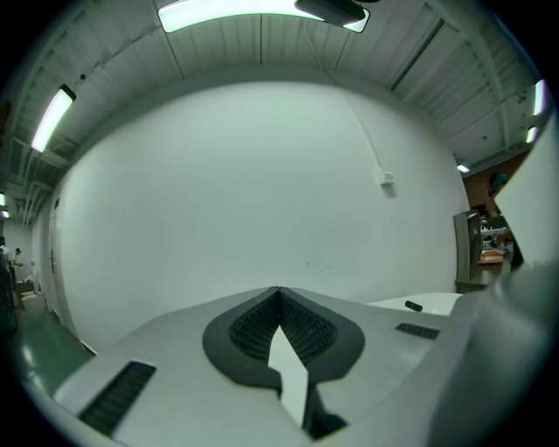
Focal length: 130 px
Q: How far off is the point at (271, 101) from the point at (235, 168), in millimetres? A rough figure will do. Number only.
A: 455
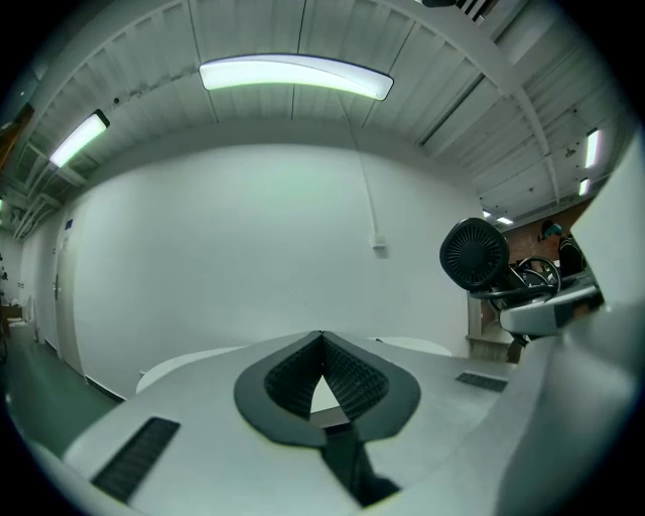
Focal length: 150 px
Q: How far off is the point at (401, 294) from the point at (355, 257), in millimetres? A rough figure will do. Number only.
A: 391
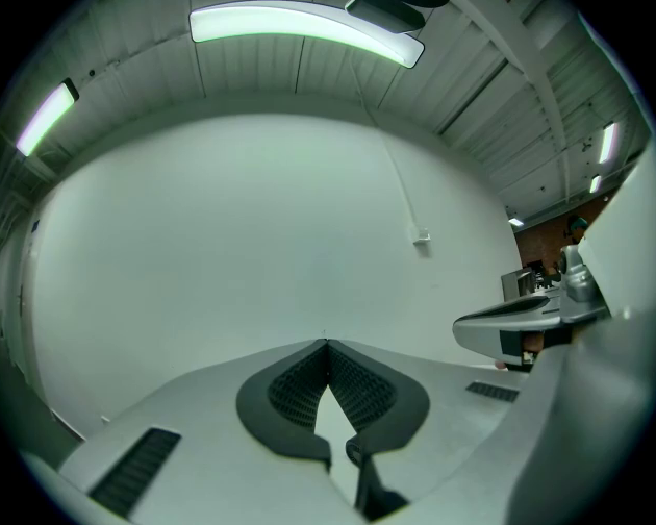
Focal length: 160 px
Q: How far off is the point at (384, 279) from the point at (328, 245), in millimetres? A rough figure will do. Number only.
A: 252
